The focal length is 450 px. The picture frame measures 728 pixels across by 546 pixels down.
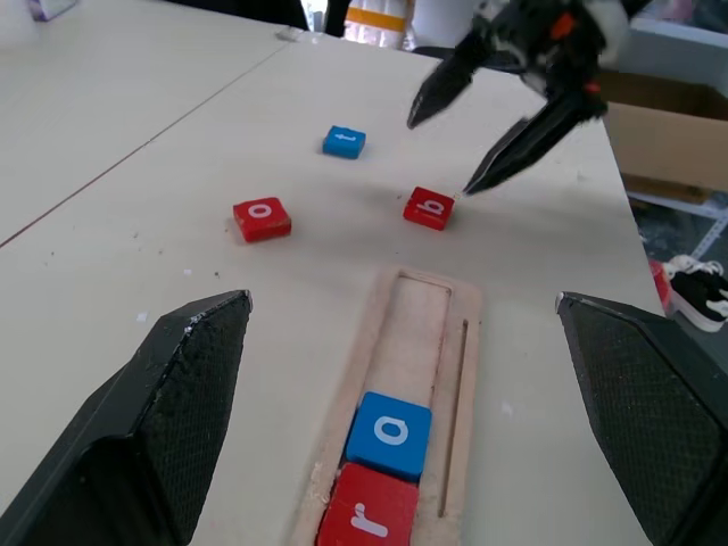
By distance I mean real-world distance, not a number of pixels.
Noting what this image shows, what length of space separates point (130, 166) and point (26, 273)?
0.11 meters

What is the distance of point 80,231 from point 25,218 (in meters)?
0.03

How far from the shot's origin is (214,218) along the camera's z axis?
0.28m

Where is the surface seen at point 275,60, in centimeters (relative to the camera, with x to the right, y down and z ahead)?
(-9.5, -24.3, 49.6)

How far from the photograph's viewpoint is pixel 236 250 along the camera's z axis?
0.26 meters

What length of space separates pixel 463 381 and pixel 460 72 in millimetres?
188

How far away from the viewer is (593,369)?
0.288 feet

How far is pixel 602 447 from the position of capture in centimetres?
8.5

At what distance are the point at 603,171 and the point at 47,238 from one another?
43.4 cm

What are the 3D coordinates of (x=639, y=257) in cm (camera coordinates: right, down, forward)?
(19.9, -1.4, 31.5)

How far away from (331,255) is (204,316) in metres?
0.19

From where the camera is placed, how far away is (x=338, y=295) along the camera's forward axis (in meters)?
0.25

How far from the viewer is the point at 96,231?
0.25 m

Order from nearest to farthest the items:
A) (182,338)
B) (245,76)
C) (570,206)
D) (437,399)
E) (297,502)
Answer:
1. (182,338)
2. (297,502)
3. (437,399)
4. (570,206)
5. (245,76)

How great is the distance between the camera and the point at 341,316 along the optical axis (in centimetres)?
23.4

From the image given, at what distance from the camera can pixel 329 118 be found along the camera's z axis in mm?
405

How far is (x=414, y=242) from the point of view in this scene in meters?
0.29

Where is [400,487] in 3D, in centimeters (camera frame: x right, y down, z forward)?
(1.5, 7.9, 16.7)

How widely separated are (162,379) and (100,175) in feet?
0.92

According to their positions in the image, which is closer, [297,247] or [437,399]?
[437,399]

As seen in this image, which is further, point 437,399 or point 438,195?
point 438,195

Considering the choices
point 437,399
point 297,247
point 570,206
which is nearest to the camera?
point 437,399

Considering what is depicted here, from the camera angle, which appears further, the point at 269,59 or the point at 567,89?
the point at 269,59
